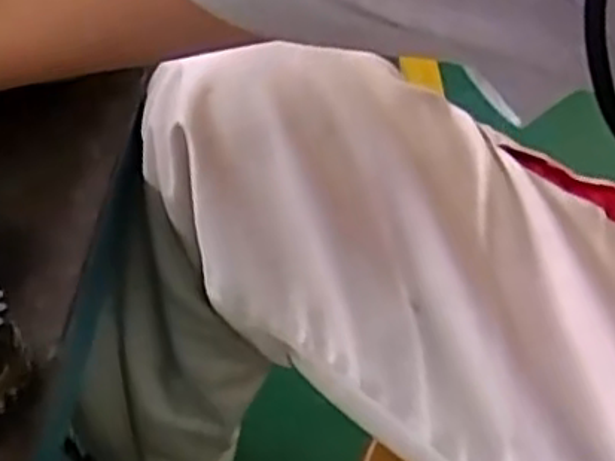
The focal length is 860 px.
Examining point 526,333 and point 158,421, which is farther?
point 158,421

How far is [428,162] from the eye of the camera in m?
0.46

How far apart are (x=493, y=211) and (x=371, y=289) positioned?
0.08m

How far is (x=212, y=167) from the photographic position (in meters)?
0.44

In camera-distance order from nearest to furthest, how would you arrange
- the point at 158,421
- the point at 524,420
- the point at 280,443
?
the point at 524,420, the point at 158,421, the point at 280,443

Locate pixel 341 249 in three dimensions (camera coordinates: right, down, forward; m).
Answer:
(0.016, 0.009, 0.443)

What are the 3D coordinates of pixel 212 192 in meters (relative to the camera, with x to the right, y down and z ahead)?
(-0.050, -0.020, 0.450)

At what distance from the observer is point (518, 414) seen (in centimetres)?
43.8

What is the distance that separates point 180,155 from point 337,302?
11.1 centimetres

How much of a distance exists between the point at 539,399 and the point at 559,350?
27 millimetres

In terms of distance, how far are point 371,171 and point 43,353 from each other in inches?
7.22

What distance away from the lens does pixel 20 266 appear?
404 mm

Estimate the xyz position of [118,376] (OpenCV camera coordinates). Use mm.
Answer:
(-131, 102, 595)

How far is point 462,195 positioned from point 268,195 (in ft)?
0.33

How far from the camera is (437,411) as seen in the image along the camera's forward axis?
1.455 ft

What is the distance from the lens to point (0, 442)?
33.2cm

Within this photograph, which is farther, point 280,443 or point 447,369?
point 280,443

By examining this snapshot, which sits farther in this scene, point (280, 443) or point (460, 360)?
point (280, 443)

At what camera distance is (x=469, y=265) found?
45.1 cm

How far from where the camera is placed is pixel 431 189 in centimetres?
45.5

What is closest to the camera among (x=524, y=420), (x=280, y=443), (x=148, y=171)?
(x=524, y=420)

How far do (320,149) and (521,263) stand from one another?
4.70 inches

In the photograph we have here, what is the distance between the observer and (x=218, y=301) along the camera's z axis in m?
0.47
